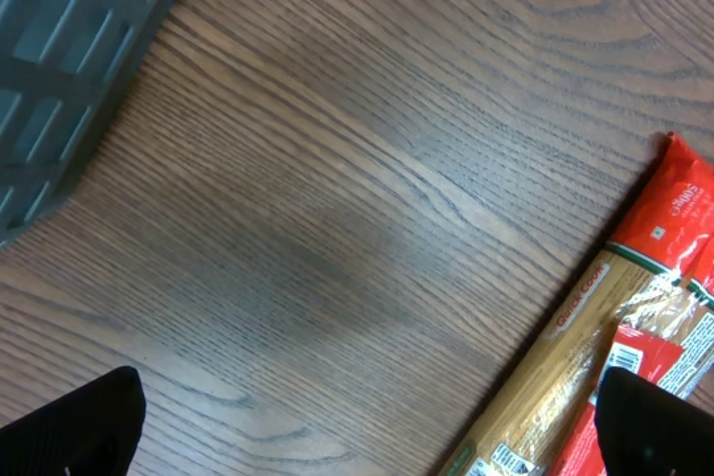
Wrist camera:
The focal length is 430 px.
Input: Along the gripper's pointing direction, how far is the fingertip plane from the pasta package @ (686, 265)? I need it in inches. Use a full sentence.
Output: The along-axis distance from the fingertips to the pasta package @ (686, 265) works out to 4.4 in.
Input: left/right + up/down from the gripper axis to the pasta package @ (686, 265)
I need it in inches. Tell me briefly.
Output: It's 6.3 in to the right and 1.2 in down.
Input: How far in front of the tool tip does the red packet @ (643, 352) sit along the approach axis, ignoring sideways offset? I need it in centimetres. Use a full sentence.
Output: The axial distance from the jaws to the red packet @ (643, 352) is 9.1 cm.
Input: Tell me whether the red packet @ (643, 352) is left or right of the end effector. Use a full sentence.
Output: The side of the gripper that the red packet @ (643, 352) is on is the right.
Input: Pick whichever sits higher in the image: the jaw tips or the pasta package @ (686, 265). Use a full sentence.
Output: The pasta package @ (686, 265) is higher in the image.
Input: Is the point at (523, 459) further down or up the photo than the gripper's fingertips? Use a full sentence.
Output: The point at (523, 459) is further down in the photo.
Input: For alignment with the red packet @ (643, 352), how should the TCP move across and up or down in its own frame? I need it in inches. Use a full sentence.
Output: The gripper should go 5.4 in to the right and 2.7 in down.
